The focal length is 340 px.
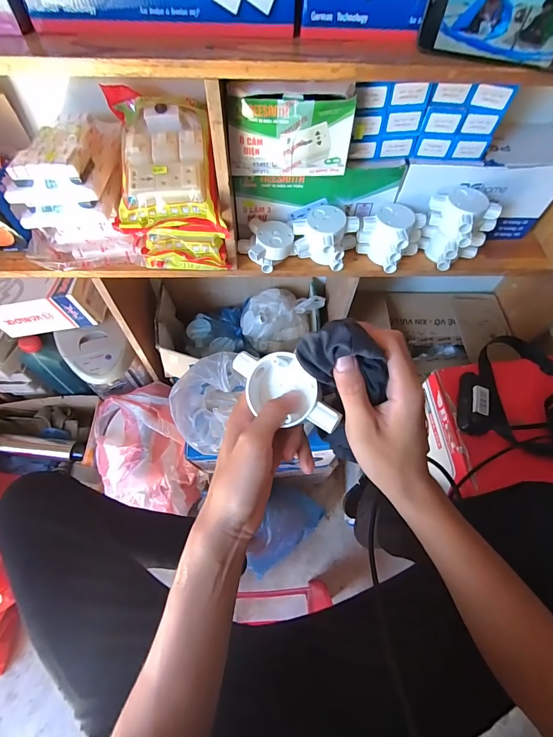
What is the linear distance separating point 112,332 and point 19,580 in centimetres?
51.9

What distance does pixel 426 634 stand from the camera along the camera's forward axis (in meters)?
0.412

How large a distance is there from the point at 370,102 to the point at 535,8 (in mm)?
186

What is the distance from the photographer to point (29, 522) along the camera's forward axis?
54.3cm

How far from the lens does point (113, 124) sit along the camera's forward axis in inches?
22.03

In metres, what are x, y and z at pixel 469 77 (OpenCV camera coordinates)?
(0.216, -0.327, 0.385)

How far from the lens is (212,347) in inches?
34.59

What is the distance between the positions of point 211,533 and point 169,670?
116mm

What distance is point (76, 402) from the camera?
107.6 cm

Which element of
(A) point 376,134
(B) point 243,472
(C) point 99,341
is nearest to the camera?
(B) point 243,472

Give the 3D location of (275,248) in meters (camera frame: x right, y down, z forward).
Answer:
(-0.001, -0.205, 0.587)

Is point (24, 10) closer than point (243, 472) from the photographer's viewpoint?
No

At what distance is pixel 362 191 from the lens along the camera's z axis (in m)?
0.587

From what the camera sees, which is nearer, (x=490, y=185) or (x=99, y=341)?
(x=490, y=185)

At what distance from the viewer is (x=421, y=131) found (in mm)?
515

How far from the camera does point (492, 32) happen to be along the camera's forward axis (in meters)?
0.366

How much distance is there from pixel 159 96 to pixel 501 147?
56.1cm

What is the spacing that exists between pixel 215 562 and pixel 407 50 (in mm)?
575

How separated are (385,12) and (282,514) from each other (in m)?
0.943

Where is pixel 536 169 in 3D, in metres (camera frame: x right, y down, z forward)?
(0.429, -0.329, 0.568)

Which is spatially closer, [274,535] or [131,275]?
[131,275]

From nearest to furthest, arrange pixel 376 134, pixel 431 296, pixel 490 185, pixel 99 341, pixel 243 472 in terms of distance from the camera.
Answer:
pixel 243 472
pixel 376 134
pixel 490 185
pixel 99 341
pixel 431 296

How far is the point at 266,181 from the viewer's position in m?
0.555
